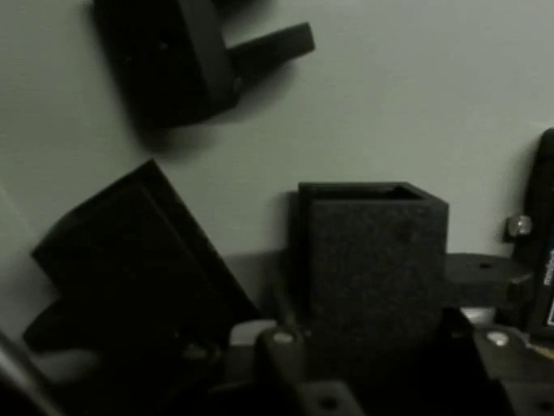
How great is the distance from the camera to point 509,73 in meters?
0.17

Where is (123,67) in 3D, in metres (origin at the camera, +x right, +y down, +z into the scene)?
(-0.040, -0.037, 0.156)

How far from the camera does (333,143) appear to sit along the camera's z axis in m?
0.17

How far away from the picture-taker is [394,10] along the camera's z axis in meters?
0.17

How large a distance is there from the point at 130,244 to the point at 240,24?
2.56 inches

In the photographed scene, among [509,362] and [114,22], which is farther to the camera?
[114,22]

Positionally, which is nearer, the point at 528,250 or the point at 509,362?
the point at 509,362

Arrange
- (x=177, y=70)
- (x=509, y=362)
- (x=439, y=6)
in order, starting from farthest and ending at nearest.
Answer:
1. (x=439, y=6)
2. (x=177, y=70)
3. (x=509, y=362)

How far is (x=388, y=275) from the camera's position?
0.14 meters

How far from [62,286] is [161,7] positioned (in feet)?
0.23

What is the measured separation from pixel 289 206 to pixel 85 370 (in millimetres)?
78

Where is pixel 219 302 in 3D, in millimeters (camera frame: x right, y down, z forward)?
(-15, 24, 152)

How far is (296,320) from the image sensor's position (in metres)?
0.14

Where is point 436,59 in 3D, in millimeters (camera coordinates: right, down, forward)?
(44, -41, 169)

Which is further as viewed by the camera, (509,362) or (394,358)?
(394,358)

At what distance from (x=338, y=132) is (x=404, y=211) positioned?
3.8 cm

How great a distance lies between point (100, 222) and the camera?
0.14 m

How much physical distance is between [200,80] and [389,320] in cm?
7.3

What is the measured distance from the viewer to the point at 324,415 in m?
0.09

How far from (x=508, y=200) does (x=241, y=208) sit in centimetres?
8.0

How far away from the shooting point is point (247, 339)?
13.0 centimetres

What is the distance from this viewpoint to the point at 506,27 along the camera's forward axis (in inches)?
6.66

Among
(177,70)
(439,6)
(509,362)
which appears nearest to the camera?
(509,362)
